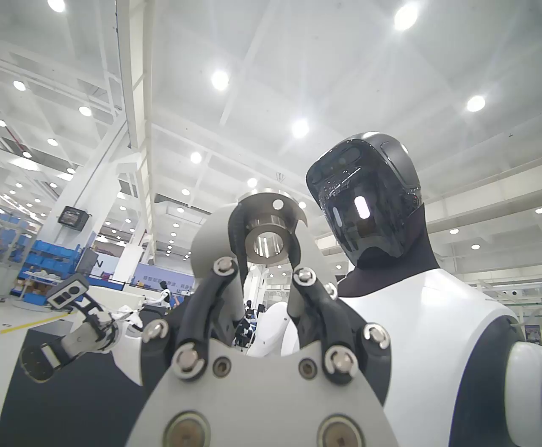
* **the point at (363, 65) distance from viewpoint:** 3.69 m
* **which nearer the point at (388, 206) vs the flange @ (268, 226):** The flange @ (268, 226)
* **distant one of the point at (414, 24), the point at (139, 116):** The point at (139, 116)
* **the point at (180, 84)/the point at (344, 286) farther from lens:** The point at (180, 84)
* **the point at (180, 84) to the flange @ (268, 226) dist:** 5.82 m
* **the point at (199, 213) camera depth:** 8.46 m
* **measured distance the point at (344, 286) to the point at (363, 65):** 4.94 m
